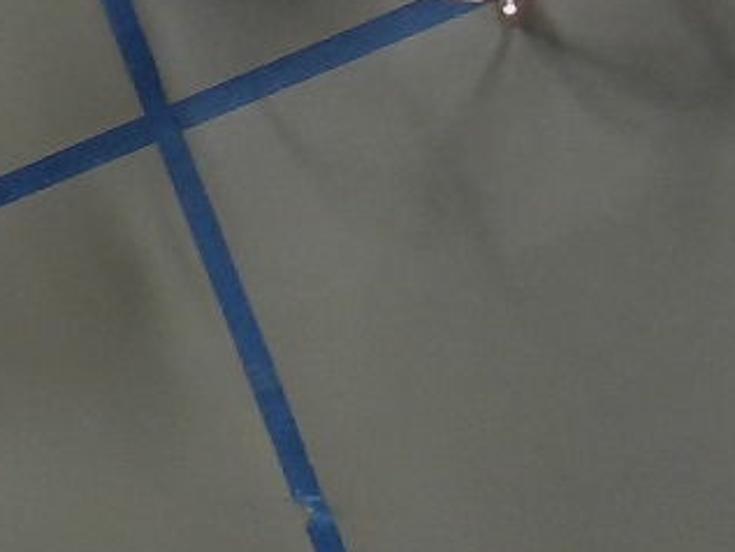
[request] Tell me the distance between the camera and the spot at pixel (511, 47). Give it in meters.
[reply] ~0.340 metres
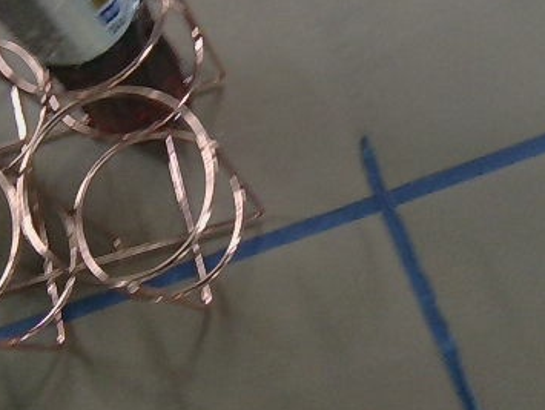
[request] Tell me the distance between the camera and the spot at pixel (505, 286). Give it in meters.
[reply] ~0.368 metres
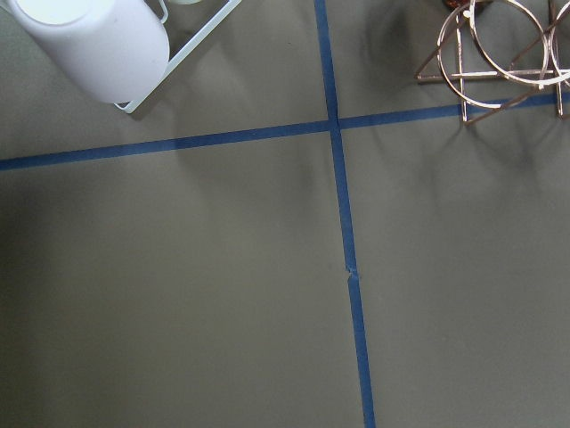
[request] Tell me the distance between the camera and the spot at pixel (116, 321). Give it in meters.
[reply] ~0.376 metres
